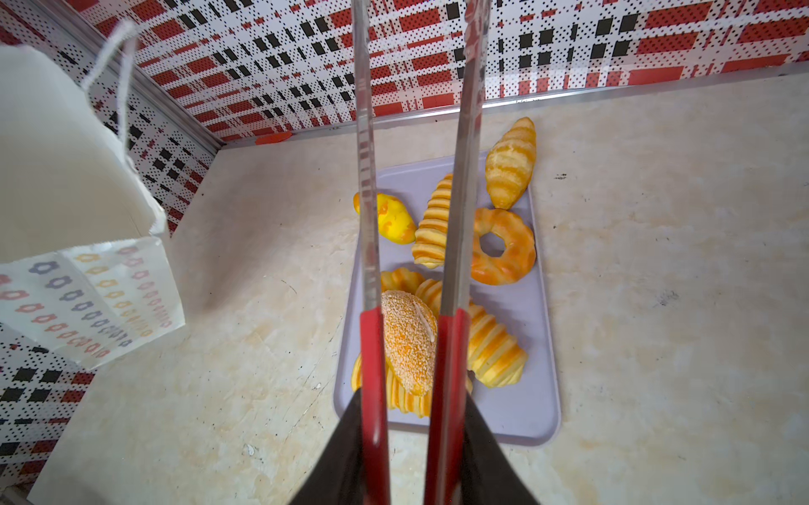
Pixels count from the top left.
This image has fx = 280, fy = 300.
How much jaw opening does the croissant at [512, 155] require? 6.4 centimeters.
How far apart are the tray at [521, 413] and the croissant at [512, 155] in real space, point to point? 29.6 centimeters.
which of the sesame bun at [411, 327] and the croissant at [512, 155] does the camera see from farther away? The croissant.
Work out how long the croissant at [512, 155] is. 13.2 centimeters.
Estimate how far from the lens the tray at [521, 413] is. 30.4 centimeters.
